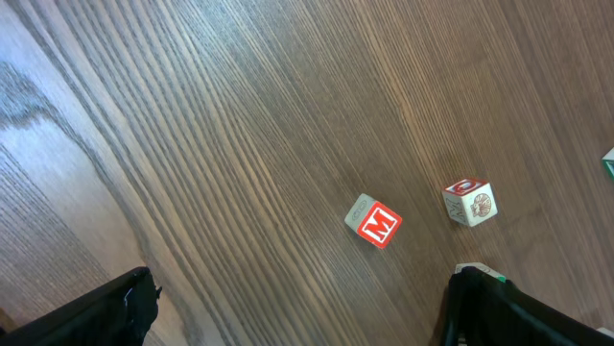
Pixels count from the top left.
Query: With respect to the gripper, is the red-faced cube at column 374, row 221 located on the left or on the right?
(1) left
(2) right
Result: (2)
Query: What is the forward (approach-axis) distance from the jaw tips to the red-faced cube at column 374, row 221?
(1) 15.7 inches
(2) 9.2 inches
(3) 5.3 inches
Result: (3)
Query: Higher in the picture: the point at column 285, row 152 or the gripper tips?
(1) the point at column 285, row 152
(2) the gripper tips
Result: (1)
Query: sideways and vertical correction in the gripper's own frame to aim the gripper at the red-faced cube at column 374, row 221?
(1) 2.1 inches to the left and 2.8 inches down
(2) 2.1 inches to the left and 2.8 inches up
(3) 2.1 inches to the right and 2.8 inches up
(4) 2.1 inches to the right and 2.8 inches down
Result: (4)
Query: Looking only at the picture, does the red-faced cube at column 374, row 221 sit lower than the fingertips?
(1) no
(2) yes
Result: (1)
